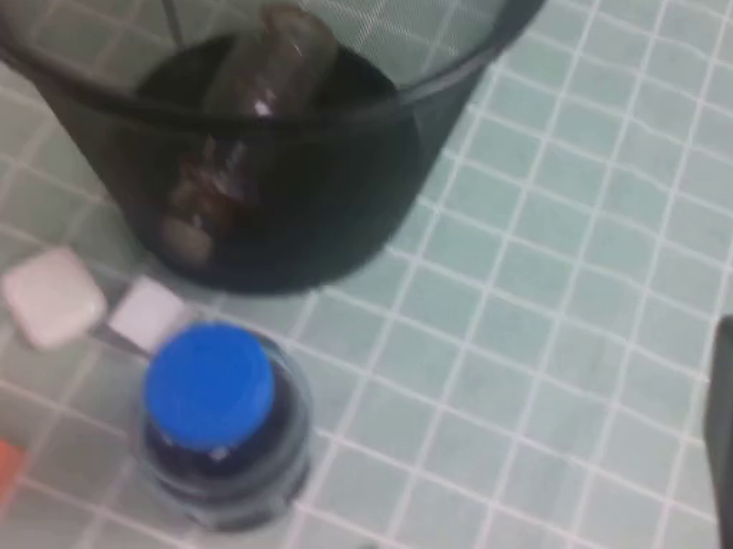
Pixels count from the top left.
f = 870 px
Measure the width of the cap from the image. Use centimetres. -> 4.7 centimeters
